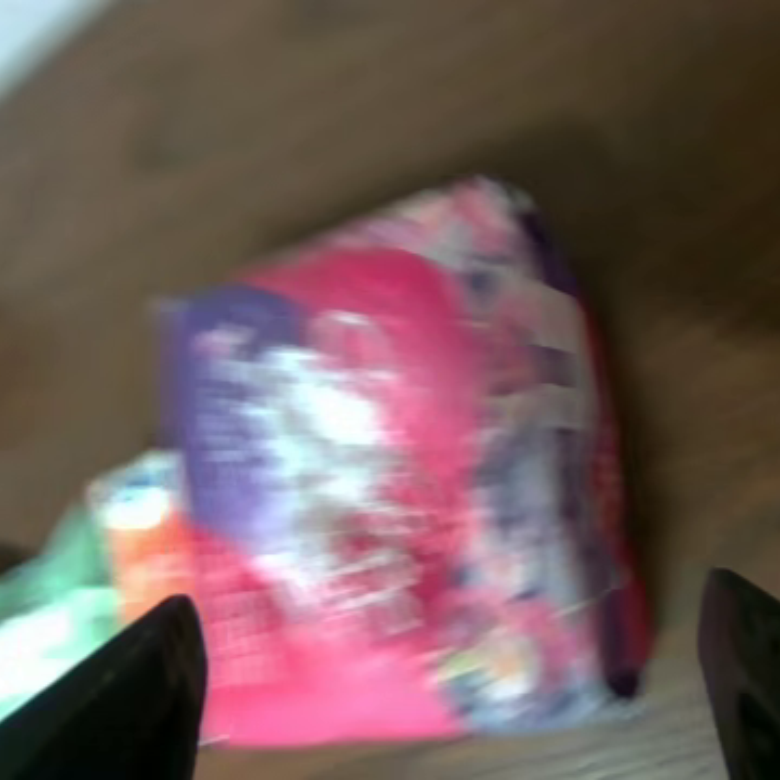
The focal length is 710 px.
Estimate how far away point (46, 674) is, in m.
0.251
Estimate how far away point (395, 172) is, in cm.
24.1
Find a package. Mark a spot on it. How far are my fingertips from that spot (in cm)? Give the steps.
Where the fingertips would meet: pixel (429, 645), depth ≈ 9.5 cm
Package: pixel (386, 497), depth ≈ 16.7 cm
Ahead = object depth - fingertip depth = 16.7 - 9.5 = 7.2 cm
Right of the fingertips ≈ -1.0 cm
Down from the fingertips ≈ -0.9 cm
Straight-line distance = √(ahead² + right² + down²) = √(7.2² + (-1.0)² + (-0.9)²) = 7.3 cm
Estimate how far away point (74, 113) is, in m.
0.323
